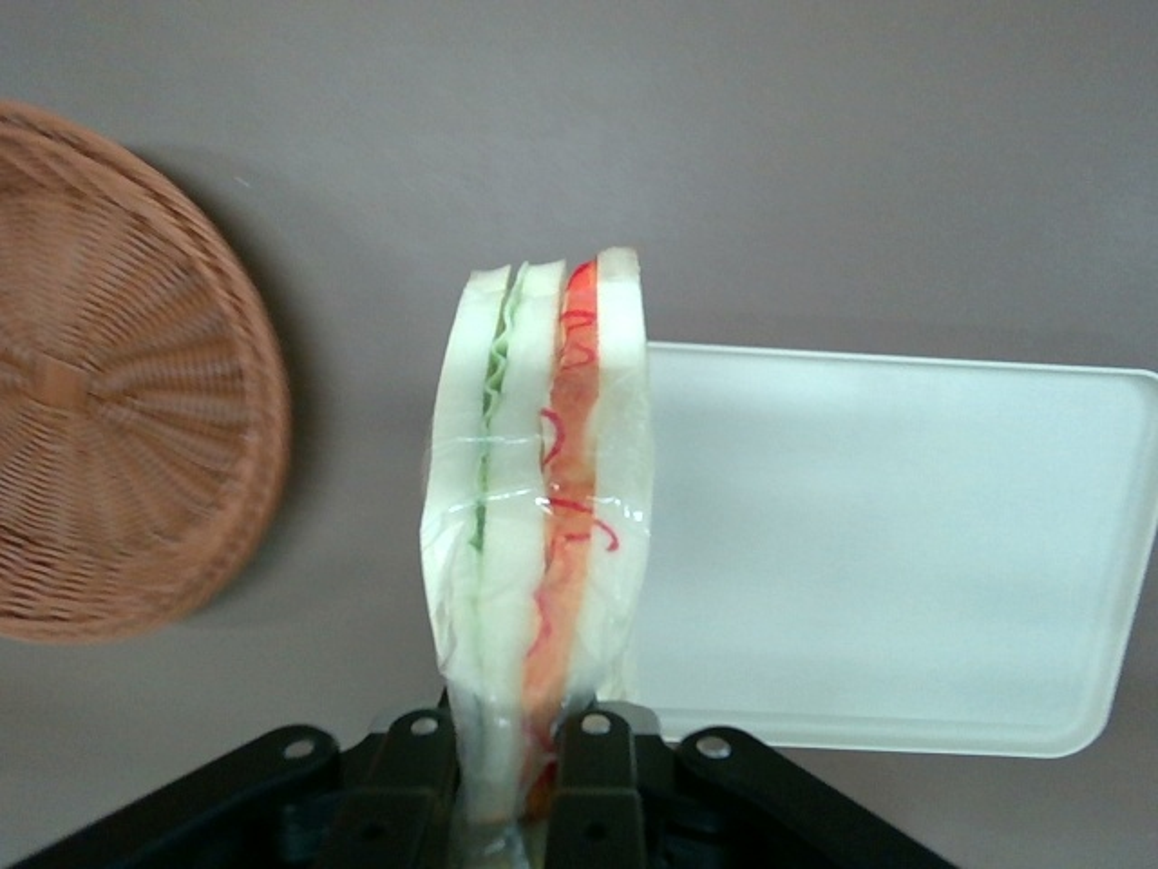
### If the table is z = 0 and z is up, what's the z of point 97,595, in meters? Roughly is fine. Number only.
0.04

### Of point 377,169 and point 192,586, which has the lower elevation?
point 377,169

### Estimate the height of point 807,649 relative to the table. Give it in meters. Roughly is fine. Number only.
0.00

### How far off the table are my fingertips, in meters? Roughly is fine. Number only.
0.27

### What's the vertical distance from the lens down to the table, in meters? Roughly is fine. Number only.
0.42

